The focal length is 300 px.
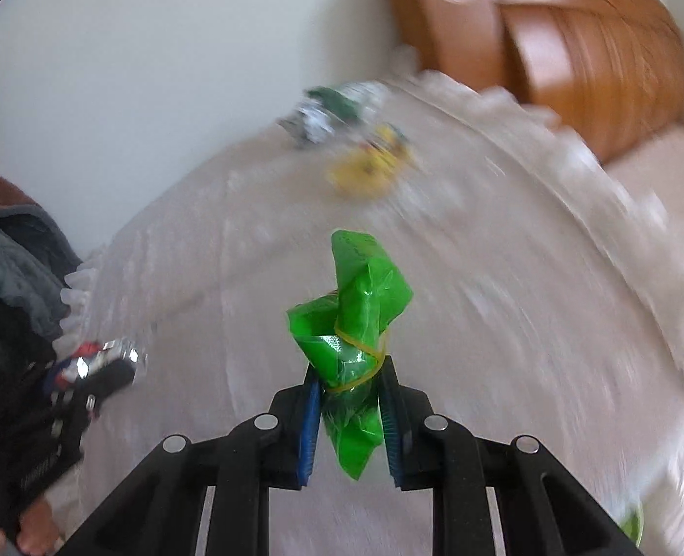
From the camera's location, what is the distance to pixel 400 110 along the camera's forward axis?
1.079ft

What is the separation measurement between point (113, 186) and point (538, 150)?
2.002ft

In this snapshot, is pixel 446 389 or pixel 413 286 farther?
pixel 413 286

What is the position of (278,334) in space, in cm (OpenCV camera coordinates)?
(-4.7, 4.1, 21.7)

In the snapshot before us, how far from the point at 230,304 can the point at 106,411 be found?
203 millimetres

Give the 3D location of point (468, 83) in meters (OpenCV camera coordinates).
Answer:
(0.185, -0.294, 0.355)

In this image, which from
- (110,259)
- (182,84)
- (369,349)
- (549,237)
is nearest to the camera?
(369,349)

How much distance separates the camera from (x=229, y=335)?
231 millimetres

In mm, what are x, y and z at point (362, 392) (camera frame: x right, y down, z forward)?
(7, 39, 98)

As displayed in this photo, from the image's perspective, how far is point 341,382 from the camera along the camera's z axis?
0.316 ft

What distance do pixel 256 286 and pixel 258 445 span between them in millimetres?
192

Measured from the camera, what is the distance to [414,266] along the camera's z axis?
212mm

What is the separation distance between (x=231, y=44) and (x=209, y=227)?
28.5cm

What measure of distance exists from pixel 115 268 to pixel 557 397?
54.1 centimetres

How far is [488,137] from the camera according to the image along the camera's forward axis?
0.254 metres

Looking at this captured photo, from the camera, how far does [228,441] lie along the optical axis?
0.066m

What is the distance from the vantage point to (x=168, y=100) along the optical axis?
1.143 ft

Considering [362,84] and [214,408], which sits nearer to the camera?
[214,408]

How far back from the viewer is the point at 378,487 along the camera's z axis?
142 millimetres

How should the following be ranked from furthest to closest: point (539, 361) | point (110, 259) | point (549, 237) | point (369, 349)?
point (110, 259), point (549, 237), point (539, 361), point (369, 349)

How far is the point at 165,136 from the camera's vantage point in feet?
1.268

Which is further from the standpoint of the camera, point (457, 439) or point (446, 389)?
point (446, 389)

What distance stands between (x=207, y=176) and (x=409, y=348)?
1.262ft
